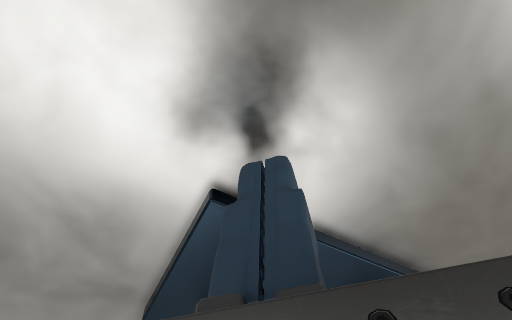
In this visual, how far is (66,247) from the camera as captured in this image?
190 millimetres

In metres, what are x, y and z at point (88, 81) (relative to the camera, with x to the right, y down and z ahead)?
(-0.074, -0.035, 0.149)

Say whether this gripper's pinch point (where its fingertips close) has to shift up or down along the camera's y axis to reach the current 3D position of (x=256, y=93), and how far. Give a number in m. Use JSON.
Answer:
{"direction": "up", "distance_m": 0.039}

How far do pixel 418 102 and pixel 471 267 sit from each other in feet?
0.398

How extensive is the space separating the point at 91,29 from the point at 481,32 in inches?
6.63

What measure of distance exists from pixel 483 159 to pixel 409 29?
86 mm

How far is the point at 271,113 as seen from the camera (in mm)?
162

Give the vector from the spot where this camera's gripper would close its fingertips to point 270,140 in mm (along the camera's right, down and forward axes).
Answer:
(1, -18, 14)

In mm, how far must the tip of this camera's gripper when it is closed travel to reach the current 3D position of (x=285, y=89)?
41

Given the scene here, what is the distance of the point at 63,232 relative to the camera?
0.186 meters

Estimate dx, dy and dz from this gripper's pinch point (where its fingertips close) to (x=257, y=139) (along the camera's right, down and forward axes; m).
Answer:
(-0.005, -0.018, 0.014)

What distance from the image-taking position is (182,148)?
0.549 ft

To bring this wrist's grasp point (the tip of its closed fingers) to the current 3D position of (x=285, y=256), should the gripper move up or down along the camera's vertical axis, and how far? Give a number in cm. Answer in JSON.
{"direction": "down", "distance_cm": 1.8}

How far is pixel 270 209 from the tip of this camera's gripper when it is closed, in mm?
39

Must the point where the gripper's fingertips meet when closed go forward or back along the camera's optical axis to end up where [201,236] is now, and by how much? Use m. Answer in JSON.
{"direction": "forward", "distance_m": 0.024}

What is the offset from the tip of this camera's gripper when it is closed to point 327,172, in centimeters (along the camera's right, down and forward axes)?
(3.2, -0.1, 2.5)

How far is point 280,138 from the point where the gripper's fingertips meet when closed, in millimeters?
24

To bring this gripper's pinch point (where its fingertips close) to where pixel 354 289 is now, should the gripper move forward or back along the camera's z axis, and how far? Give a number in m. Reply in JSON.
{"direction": "back", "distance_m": 0.091}

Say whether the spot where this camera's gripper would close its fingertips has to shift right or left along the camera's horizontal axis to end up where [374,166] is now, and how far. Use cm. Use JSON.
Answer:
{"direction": "right", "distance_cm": 5.7}

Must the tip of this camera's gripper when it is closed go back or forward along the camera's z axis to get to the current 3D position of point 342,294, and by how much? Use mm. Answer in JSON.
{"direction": "back", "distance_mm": 91}
